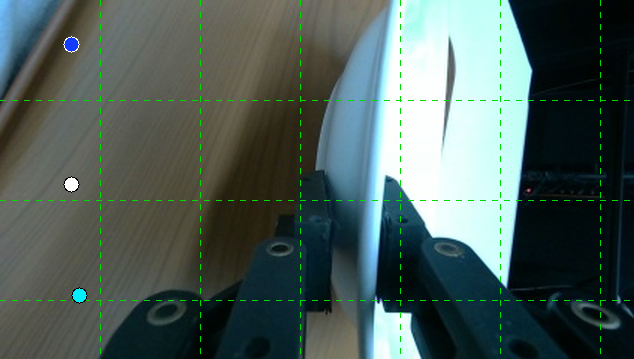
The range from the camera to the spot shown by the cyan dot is 12cm.
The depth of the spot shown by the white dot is 11cm.
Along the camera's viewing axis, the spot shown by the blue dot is 11cm out.
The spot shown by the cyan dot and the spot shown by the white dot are 4cm apart.
